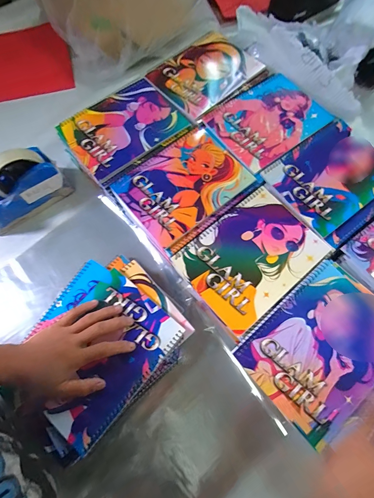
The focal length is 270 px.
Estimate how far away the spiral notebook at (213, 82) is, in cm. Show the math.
Edge pixels: (146, 77), (265, 67)
Actual size ≈ 23.6 cm
Apparent size = √((265 − 146)² + (77 − 67)²) = 119 px
Depth = focal length × actual size ÷ apparent size = 270 × 23.6 ÷ 119 = 53.5 cm
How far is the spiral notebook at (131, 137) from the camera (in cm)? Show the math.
Edge pixels: (75, 159), (166, 97)
Actual size ≈ 19.7 cm
Apparent size = √((166 − 75)² + (159 − 97)²) = 110 px
Depth = focal length × actual size ÷ apparent size = 270 × 19.7 ÷ 110 = 48.4 cm
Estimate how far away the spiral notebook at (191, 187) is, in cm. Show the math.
Edge pixels: (136, 220), (228, 150)
Actual size ≈ 19.1 cm
Apparent size = √((228 − 136)² + (220 − 150)²) = 116 px
Depth = focal length × actual size ÷ apparent size = 270 × 19.1 ÷ 116 = 44.5 cm
